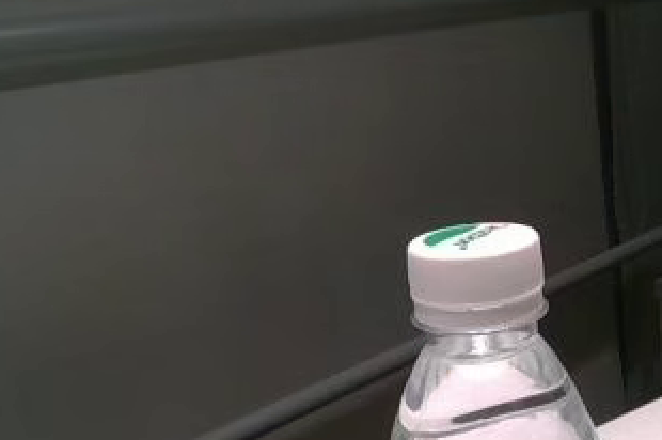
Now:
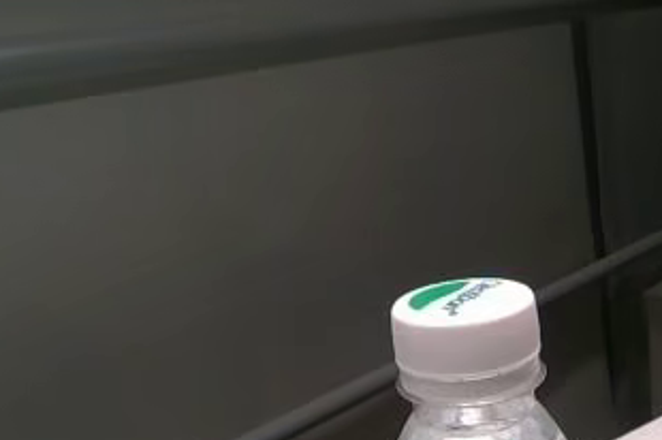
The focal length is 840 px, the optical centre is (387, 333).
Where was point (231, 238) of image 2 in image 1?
[249, 218]
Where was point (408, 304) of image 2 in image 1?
[423, 242]
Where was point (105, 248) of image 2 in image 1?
[126, 225]
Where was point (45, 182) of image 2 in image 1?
[69, 159]
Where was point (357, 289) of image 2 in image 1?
[372, 272]
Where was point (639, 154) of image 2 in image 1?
[655, 145]
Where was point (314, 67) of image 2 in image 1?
[333, 51]
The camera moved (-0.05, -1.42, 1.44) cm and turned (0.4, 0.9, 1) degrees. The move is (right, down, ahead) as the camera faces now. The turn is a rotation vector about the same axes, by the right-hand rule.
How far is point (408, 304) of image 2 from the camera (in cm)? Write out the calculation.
In image 1: (423, 242)
Lens distortion: small
Corrected for the turn = (423, 242) rotated by (-0.4, -0.9, -1) degrees = (408, 247)
Parallax in y = 247 - 304 = -57 px
Pixels from centre = 247 - 333 = -86 px
Depth = (focal length × move down - pixels from centre × move ahead) / parallax = (840 × (-1.42) - (-86) × 1.44) / (-57) = (-1192.8 - (-123.84)) / (-57) = -1068.96 / (-57) = 18.8 cm
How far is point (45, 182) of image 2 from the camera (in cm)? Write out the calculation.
In image 1: (69, 159)
Lens distortion: small
Corrected for the turn = (69, 159) rotated by (-0.4, -0.9, -1) degrees = (51, 170)
Parallax in y = 170 - 182 = -12 px
Pixels from centre = 170 - 333 = -163 px
Depth = (focal length × move down - pixels from centre × move ahead) / parallax = (840 × (-1.42) - (-163) × 1.44) / (-12) = (-1192.8 - (-234.72)) / (-12) = -958.08 / (-12) = 79.8 cm
